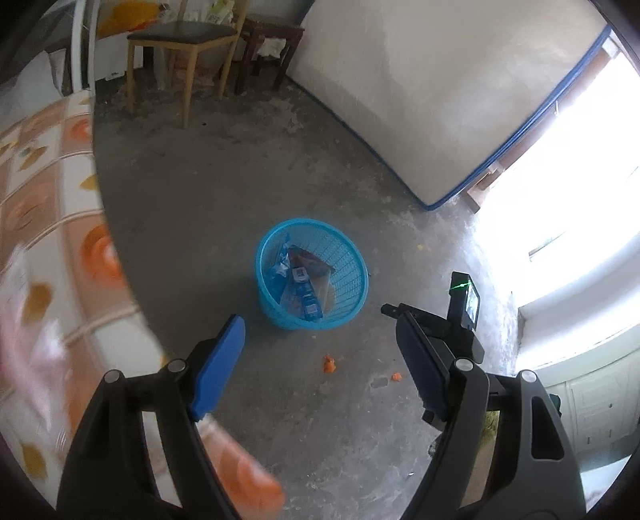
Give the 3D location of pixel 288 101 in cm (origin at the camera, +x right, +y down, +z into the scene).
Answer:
(-18.4, -87.8, 120.9)

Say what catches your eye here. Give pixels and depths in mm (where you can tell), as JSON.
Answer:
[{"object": "mattress", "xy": [420, 92], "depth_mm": 923}, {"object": "orange patterned cloth", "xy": [48, 248]}, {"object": "blue mesh trash basket", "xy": [352, 276]}, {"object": "wooden chair", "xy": [180, 44]}, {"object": "dark stool", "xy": [275, 29]}]

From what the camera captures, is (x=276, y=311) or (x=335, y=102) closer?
(x=276, y=311)

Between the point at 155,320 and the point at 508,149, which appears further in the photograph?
the point at 508,149

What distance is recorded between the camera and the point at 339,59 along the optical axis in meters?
1.080

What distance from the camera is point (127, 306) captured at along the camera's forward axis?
13.1 centimetres

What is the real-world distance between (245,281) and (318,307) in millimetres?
242

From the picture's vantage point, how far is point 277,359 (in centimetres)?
59.0

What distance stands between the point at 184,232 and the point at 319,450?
729mm

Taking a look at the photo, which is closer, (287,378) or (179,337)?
(179,337)

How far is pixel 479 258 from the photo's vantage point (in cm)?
124.9

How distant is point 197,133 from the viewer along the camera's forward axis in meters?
0.840

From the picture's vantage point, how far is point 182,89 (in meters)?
0.943

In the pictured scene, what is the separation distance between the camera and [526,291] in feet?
4.687

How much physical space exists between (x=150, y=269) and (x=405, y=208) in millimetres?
1080

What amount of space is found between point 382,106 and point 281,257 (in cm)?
101.9

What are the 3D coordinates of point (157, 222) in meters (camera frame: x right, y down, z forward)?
(-0.495, -0.096, 0.623)

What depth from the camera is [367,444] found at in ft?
1.805
